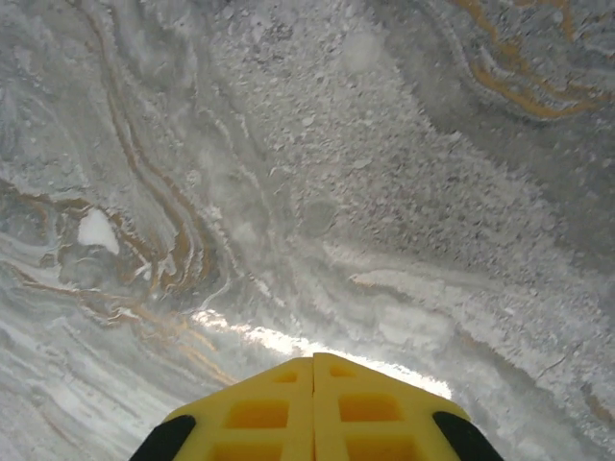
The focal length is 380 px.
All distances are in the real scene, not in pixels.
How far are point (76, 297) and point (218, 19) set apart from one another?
134mm

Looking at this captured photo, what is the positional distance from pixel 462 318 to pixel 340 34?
10.0 centimetres

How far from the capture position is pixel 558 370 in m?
0.119

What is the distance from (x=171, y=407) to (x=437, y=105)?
16.3cm

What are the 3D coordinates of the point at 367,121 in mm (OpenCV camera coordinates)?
(19, -35, 121)

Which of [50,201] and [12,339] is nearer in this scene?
[50,201]

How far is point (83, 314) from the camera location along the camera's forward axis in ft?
0.558

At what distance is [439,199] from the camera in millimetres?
119

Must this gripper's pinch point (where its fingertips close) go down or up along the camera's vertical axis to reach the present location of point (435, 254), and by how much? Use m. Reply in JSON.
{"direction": "up", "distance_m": 0.028}

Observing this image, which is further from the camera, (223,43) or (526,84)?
(223,43)

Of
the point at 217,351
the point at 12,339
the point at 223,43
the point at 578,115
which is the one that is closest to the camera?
the point at 578,115

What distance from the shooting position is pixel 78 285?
6.59 inches

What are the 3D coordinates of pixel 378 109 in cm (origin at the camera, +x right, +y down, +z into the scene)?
(2.2, -3.8, 11.9)

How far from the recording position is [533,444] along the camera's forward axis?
0.126 meters

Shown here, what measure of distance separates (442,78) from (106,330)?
170 mm

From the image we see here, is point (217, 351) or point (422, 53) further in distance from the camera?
point (217, 351)

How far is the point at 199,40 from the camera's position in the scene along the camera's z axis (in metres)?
0.131

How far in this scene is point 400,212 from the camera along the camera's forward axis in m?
0.123

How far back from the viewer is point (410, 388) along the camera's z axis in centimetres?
7.2

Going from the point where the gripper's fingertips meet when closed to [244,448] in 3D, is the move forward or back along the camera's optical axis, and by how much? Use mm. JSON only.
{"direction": "back", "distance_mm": 35}

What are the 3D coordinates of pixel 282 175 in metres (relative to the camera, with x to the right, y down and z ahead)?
(-0.009, -0.020, 0.132)

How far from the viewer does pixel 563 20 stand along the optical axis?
4.00 inches

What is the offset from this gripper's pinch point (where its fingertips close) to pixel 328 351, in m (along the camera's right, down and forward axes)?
(0.006, 0.010, 0.047)

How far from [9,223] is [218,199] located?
11.0 centimetres

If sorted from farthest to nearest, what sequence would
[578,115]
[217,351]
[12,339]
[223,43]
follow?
[12,339] → [217,351] → [223,43] → [578,115]

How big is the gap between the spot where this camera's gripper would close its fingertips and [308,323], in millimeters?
47

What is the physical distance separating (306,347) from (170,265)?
0.063m
